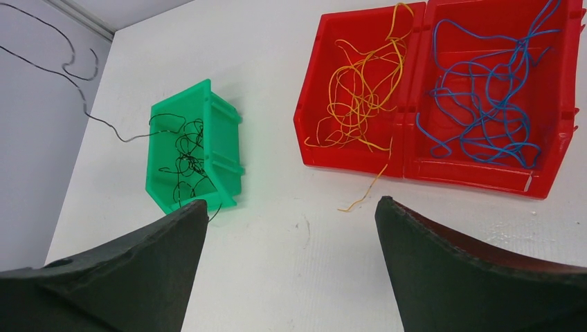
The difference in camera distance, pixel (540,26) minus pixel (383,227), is 6 inches.
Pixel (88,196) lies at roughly 25 inches from the camera.
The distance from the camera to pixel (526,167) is 11 inches.
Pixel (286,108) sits 18 inches from the camera.
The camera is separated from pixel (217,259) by 17 inches.
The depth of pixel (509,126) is 12 inches.
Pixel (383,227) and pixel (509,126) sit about 10 inches from each other.
